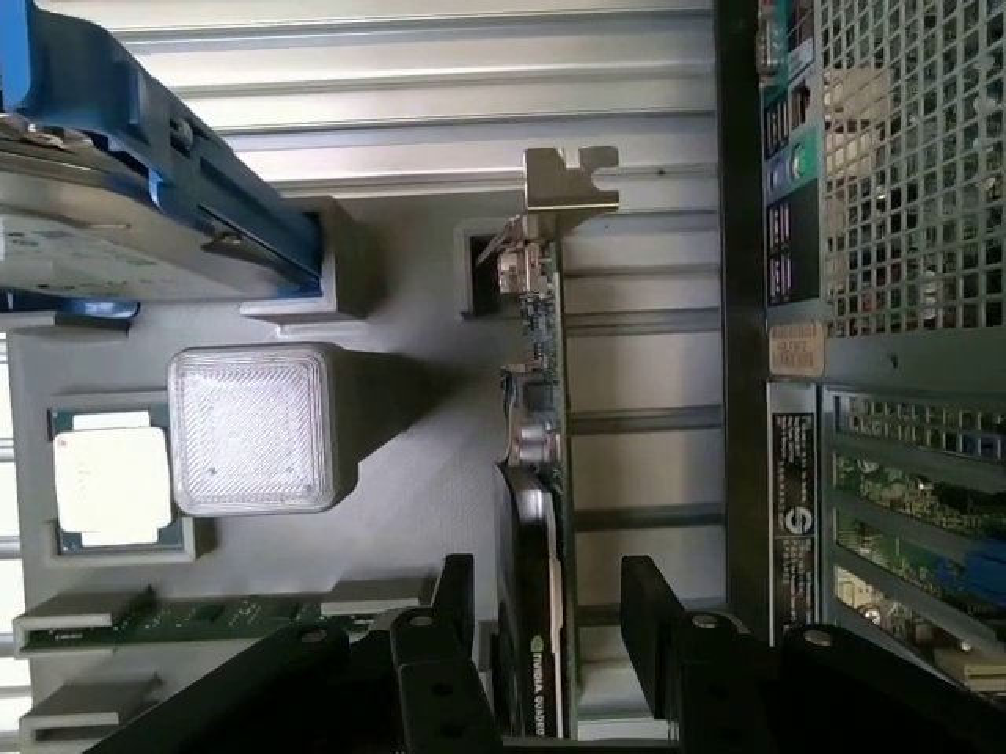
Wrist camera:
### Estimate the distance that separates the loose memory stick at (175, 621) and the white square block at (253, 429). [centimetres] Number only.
17.0

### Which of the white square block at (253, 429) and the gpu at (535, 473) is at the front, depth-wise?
white square block

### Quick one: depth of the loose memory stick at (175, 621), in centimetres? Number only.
22.7

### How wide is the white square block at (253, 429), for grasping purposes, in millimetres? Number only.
27

